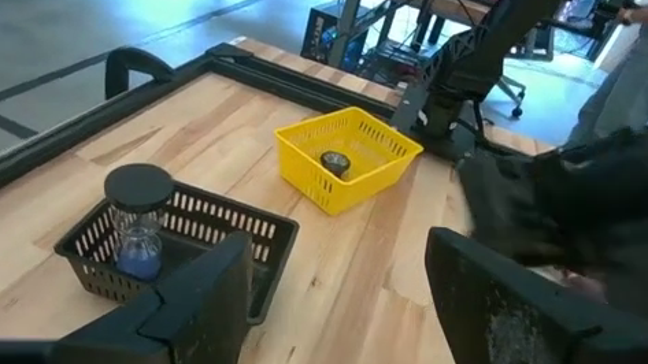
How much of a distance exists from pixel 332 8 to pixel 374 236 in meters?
2.354

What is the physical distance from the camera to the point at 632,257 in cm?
23.8

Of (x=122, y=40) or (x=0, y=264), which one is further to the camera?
(x=122, y=40)

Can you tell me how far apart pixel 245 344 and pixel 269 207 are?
166 mm

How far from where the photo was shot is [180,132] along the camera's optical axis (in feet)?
1.791

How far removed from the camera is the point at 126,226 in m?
0.303

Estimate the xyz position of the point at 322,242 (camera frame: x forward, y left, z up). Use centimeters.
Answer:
(45.0, 0.2, -6.1)

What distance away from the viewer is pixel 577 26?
70.80 inches

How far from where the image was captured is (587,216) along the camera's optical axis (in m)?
0.255

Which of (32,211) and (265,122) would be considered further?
(265,122)

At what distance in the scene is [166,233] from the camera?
403 mm

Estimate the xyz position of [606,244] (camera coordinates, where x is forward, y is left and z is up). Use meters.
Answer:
(0.248, -0.154, -0.034)

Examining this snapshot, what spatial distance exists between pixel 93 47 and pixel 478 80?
2632 mm

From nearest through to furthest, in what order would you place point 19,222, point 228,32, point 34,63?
1. point 19,222
2. point 34,63
3. point 228,32

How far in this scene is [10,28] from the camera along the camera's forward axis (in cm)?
252.0

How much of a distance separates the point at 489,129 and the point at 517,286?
2.465ft

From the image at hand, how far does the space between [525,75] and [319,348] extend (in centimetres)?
406.1

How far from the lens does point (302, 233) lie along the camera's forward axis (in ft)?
1.489

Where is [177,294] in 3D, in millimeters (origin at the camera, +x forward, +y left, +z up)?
(70, 23, -18)

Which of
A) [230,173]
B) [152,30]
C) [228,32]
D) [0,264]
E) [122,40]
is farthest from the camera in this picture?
[228,32]

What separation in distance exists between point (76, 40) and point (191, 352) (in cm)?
306.8

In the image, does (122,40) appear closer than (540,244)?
No

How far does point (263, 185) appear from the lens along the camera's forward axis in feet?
1.646
